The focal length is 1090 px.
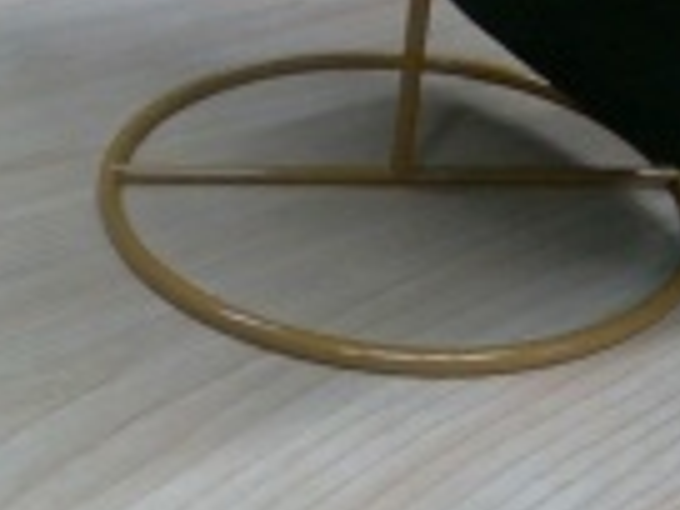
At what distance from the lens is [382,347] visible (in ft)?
0.757

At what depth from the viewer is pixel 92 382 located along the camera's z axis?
22.4 cm

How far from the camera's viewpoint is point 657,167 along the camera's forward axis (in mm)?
300

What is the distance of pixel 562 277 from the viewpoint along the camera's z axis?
0.859ft

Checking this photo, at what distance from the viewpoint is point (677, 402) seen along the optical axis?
227 mm

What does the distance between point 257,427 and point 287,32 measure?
0.660 feet

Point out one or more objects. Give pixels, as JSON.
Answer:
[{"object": "thin gold wire stand", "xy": [402, 202]}]

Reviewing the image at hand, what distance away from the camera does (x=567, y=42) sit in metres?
0.265

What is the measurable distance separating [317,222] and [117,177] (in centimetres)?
5.4

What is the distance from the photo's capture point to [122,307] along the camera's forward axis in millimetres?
245

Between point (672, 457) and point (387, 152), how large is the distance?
0.130 m

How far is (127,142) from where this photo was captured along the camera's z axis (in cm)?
30.0

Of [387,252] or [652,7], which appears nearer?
[652,7]

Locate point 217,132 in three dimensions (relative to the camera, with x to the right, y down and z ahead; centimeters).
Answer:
(-3.5, -3.5, 31.5)

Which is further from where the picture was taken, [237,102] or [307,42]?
[307,42]

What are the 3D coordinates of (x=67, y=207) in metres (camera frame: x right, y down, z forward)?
(-0.070, -0.012, 0.280)

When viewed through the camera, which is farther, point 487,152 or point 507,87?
point 507,87

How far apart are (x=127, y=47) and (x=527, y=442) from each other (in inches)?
8.40
